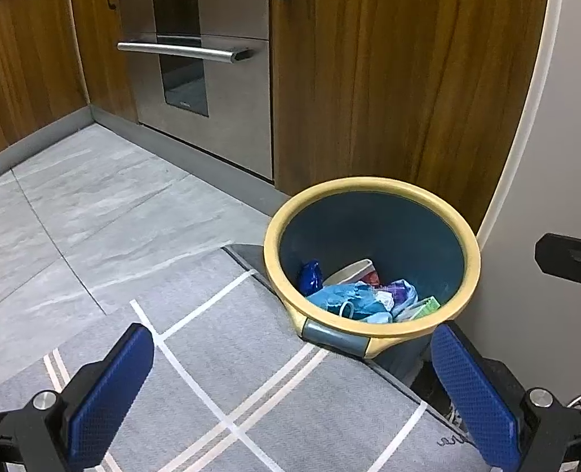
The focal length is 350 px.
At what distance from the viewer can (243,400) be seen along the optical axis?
11.73 inches

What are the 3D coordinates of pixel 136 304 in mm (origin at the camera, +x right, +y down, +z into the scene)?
(-182, 82, 374)

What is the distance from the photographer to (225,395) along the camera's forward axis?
30.1 centimetres

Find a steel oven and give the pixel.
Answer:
[193, 31]

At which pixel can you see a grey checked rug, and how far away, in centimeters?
[238,426], 27.9 centimeters

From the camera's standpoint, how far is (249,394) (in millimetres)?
302

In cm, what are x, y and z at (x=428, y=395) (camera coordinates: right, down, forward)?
(23.5, 27.3, 51.6)

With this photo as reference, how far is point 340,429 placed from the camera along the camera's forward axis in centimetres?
27.5

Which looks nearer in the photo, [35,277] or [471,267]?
[471,267]

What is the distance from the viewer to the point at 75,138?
124.4 cm

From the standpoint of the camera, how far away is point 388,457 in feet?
0.823

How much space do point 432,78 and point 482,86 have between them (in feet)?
0.241

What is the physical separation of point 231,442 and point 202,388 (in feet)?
0.206

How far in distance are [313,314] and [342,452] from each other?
13.7 centimetres

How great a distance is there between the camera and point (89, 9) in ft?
2.863

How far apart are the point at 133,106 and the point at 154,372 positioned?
3.194ft

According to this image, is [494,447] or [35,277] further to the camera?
[35,277]

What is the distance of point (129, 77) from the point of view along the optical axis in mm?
926

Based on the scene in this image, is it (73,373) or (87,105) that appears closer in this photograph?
(73,373)
